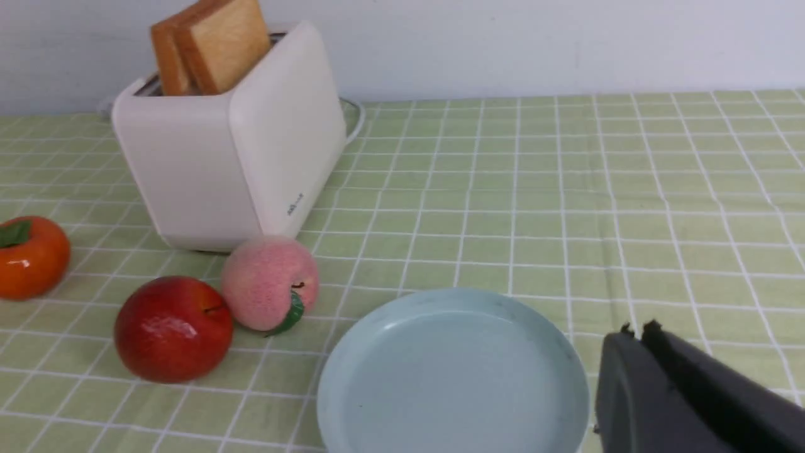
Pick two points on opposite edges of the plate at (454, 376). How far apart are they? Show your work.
Real size ≈ 18.7 cm
Edges: (323, 370), (583, 370)
Size in pixels = 583 - 323 = 260 px
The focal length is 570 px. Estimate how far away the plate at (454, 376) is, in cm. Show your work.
Depth = focal length × real size / size in pixels = 570 × 18.7 / 260 = 41.0 cm
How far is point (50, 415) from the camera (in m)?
0.44
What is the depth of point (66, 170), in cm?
76.9
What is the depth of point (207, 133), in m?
0.46
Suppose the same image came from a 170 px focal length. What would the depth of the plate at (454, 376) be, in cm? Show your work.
Depth = focal length × real size / size in pixels = 170 × 18.7 / 260 = 12.2 cm
